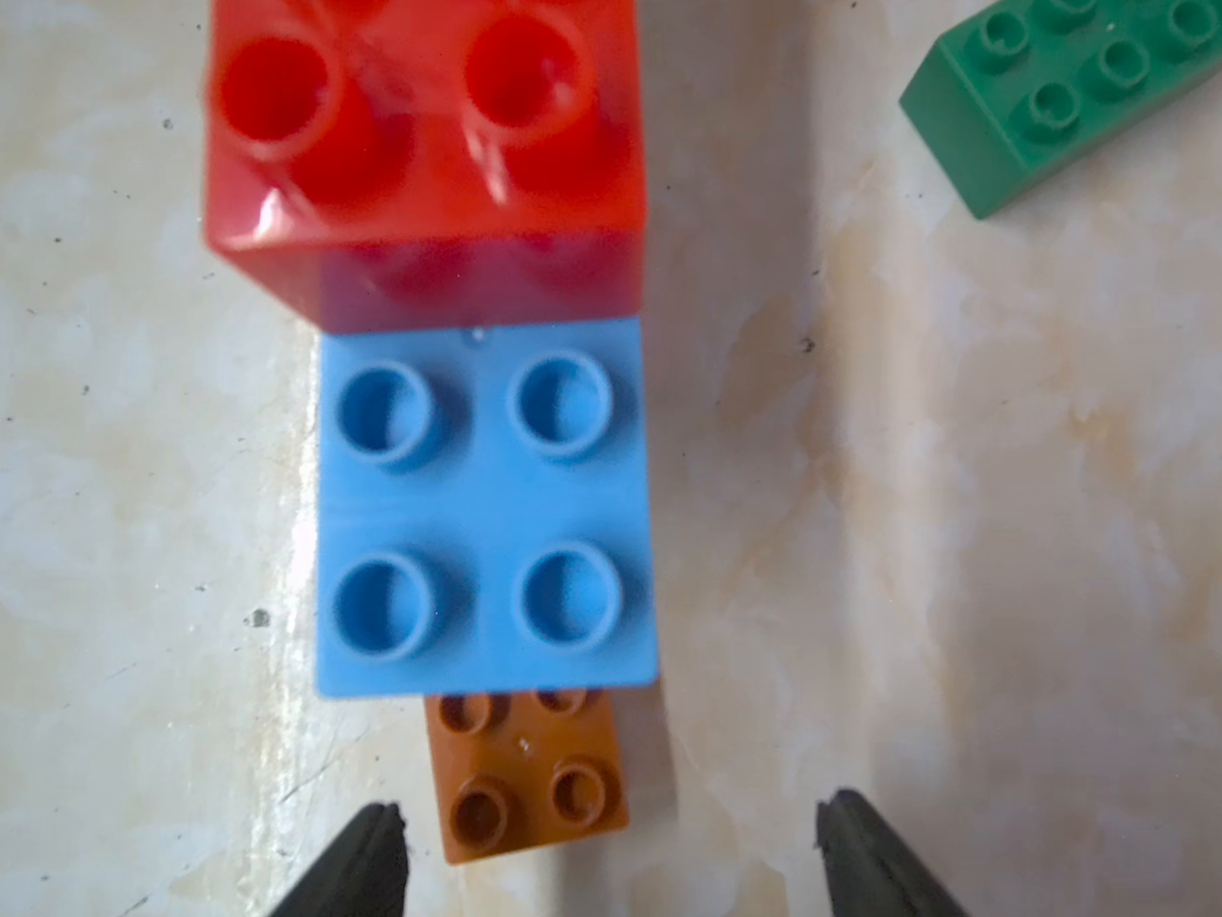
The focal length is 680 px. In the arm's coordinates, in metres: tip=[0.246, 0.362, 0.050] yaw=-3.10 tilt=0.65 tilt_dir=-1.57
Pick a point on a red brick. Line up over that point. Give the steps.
Red brick: pixel (421, 80)
Spot straight below the gripper: (616, 813)
Offset right in the image ≈ -0.018 m
Offset up in the image ≈ 0.070 m
Image right, in the arm's axes = (cos(yaw), sin(yaw)) = (cos(-3.10), sin(-3.10)) = (-0.999, -0.042)
Image up, in the arm's axes = (-sin(yaw), cos(yaw)) = (0.042, -0.999)
Move = offset right × image right + offset up × image up = -0.018 × (-0.999, -0.042) + 0.070 × (0.042, -0.999) = (0.021, -0.069) m
Target = tip + move = (0.246, 0.362) + (0.021, -0.069) = (0.267, 0.293) m
Distance to move = √(0.021² + (-0.069)²) = 0.072 m
Lined up already (within 0.02 m)? 0.072 ≥ 0.02, so no
